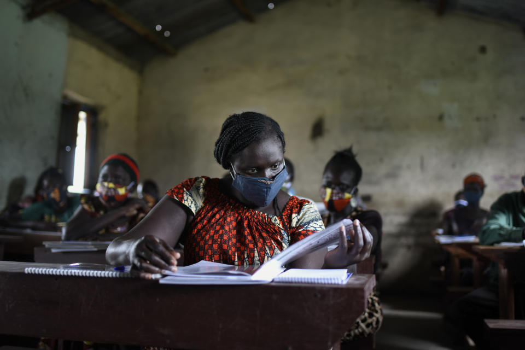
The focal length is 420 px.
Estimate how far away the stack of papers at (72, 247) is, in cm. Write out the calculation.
Endpoints: (43, 245), (109, 244)
True span: about 31.2 cm
Span in the image = sqrt((109 - 43)^2 + (245 - 244)^2) = 66 px
Distance = focal length * true span / span in the image = 420 * 31.2 / 66 = 198.5 cm
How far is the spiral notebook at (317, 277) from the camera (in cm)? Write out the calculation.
Endpoints: (276, 276), (350, 276)
True span: about 15.8 cm
Span in the image = 350 - 276 = 74 px
Distance = focal length * true span / span in the image = 420 * 15.8 / 74 = 89.7 cm
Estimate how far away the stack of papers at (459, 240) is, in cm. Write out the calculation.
Endpoints: (435, 239), (478, 238)
True span: about 37.0 cm
Span in the image = sqrt((478 - 435)^2 + (239 - 238)^2) = 43 px
Distance = focal length * true span / span in the image = 420 * 37.0 / 43 = 361.4 cm
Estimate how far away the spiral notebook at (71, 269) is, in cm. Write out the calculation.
Endpoints: (25, 268), (129, 271)
True span: about 23.9 cm
Span in the image = sqrt((129 - 25)^2 + (271 - 268)^2) = 104 px
Distance = focal length * true span / span in the image = 420 * 23.9 / 104 = 96.5 cm
